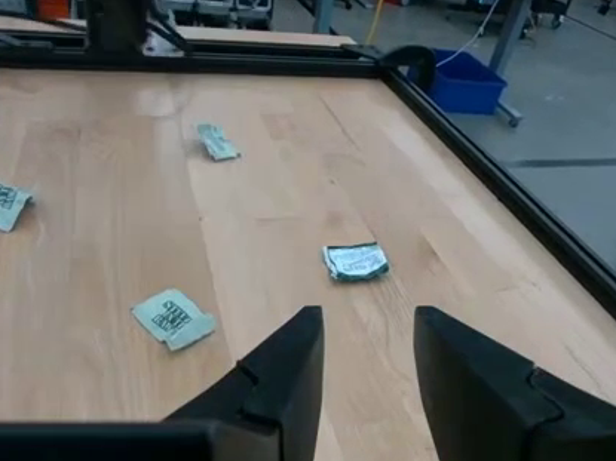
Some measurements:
Comparing point [601, 24] and point [14, 168], the smaller distance from the camera belongs to point [14, 168].
For point [612, 135] versus point [267, 248], the deeper object is point [612, 135].
Seen from the camera, point [612, 175] lies at a depth of 2.32 meters.
Point [413, 156] sits 0.53 meters from the camera.
The vector from point [267, 248] to point [413, 156] has a length of 0.24 meters.
Relative to the camera, point [569, 138] sits at a depth of 2.59 meters.
